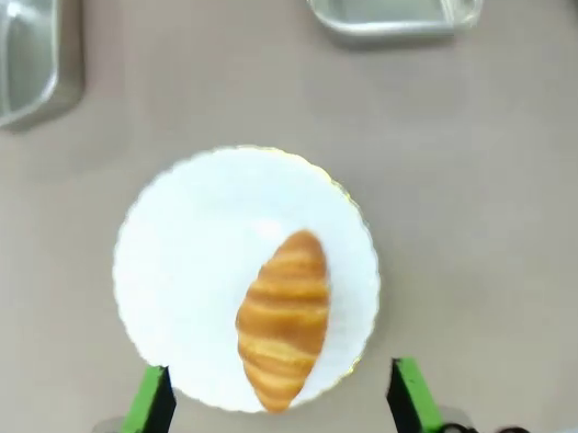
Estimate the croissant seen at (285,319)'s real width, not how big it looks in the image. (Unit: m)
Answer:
~0.065 m
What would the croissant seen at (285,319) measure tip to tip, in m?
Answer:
~0.120 m
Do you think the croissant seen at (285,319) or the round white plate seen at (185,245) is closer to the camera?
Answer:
the croissant
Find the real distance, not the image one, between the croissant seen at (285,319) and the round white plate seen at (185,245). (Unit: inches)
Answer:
~4.1 in
